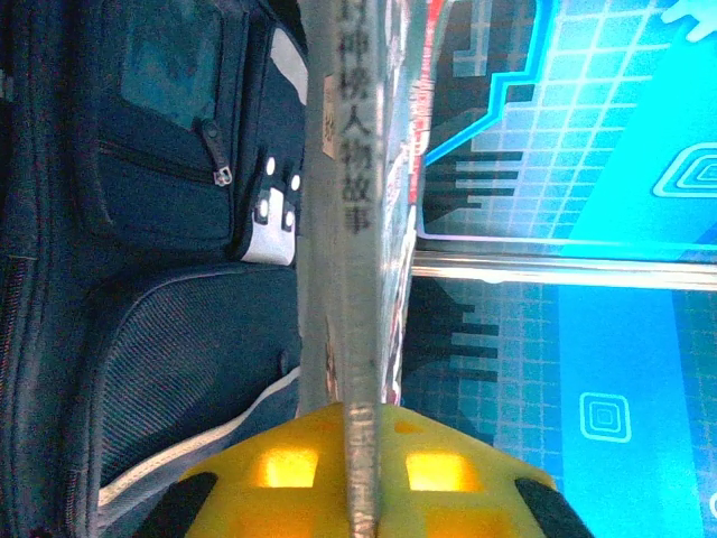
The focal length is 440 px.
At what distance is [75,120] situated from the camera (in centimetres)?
17.1

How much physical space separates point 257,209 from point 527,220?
0.532 m

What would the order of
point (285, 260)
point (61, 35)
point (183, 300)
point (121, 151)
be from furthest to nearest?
1. point (285, 260)
2. point (183, 300)
3. point (121, 151)
4. point (61, 35)

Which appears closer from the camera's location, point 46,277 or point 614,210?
point 46,277

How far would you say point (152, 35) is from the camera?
0.687 feet

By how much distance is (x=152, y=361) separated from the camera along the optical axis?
0.208 meters

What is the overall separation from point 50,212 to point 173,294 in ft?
0.221

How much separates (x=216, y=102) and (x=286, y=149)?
10.2 centimetres

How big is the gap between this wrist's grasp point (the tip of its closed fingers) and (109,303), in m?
0.150

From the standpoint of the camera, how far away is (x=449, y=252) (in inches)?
33.54

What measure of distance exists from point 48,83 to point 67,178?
3.5 cm

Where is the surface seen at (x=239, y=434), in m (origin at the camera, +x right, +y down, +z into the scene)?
(-0.081, 0.113, 0.296)

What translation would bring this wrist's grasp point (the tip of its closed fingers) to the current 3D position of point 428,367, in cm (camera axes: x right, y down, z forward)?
(13.0, 15.0, 72.3)

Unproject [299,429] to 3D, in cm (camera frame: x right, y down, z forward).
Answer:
(-1.0, 2.8, 7.7)

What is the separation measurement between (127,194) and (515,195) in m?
0.574

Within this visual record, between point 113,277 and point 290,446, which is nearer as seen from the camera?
point 290,446

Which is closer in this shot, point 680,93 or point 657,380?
point 680,93

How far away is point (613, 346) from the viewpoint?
2.507 ft

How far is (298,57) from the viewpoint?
363mm

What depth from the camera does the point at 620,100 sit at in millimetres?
462

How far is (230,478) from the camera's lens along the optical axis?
6.3cm

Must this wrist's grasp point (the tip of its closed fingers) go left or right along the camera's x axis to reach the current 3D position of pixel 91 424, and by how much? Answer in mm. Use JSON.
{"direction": "left", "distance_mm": 111}

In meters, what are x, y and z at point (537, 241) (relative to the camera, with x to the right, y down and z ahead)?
(0.318, -0.048, 0.774)

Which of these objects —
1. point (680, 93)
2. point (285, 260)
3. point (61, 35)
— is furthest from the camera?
point (680, 93)

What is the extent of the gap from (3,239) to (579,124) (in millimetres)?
543

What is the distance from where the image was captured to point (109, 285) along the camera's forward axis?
0.195m

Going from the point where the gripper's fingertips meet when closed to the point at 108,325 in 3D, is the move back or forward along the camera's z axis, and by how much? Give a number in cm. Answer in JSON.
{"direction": "forward", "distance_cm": 9.2}
